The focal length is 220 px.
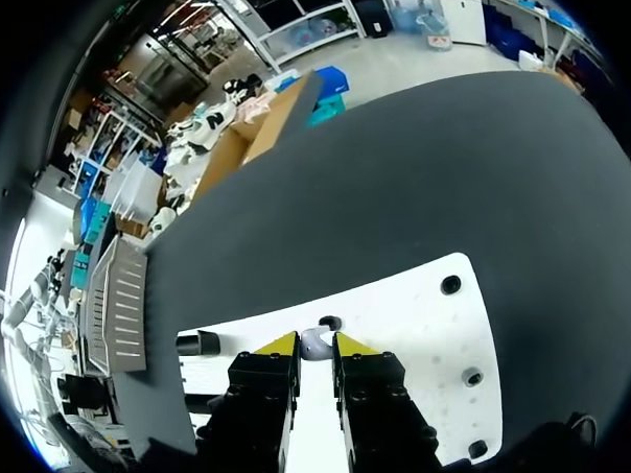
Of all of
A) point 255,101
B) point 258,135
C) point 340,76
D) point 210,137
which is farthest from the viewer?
point 340,76

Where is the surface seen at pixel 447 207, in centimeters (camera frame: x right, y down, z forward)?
(9.6, -2.3, 14.0)

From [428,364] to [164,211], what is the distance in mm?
1019

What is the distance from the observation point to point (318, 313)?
0.147 m

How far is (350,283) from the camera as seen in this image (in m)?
0.153

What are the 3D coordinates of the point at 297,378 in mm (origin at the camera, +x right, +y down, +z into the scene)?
(-8, 61, 81)

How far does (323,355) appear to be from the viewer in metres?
0.102

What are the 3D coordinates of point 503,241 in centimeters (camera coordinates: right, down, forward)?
(13.1, 0.1, 11.3)

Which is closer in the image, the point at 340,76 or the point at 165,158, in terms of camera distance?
the point at 340,76

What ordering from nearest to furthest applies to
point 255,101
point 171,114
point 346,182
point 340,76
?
point 346,182, point 255,101, point 340,76, point 171,114

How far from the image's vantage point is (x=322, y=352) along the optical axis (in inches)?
4.03

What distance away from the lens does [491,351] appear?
88 millimetres

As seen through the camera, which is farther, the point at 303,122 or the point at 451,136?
the point at 303,122

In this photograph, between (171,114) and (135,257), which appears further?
(171,114)

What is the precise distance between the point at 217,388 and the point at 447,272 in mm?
221

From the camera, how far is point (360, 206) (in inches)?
6.75

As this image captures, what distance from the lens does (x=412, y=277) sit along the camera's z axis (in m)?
0.129

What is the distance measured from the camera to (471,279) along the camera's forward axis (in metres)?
0.111

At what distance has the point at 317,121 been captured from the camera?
3.012 feet

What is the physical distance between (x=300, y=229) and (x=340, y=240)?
0.039m

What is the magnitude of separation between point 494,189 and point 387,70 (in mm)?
1908

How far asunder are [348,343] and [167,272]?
0.299m

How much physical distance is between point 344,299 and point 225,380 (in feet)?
0.454
